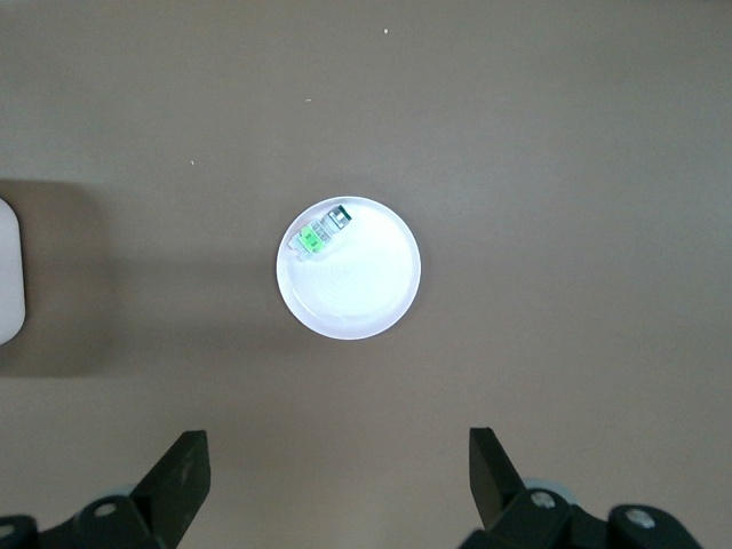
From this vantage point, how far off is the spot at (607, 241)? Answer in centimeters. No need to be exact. I'd say 59 centimeters.
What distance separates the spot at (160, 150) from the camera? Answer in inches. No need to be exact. 22 inches, roughly.
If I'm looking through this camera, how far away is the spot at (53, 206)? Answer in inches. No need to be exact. 22 inches from the camera.
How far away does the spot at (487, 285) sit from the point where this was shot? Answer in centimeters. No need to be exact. Depth: 59 centimeters.
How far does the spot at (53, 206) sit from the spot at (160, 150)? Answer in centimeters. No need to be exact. Just about 16 centimeters.
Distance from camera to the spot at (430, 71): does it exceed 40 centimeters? yes
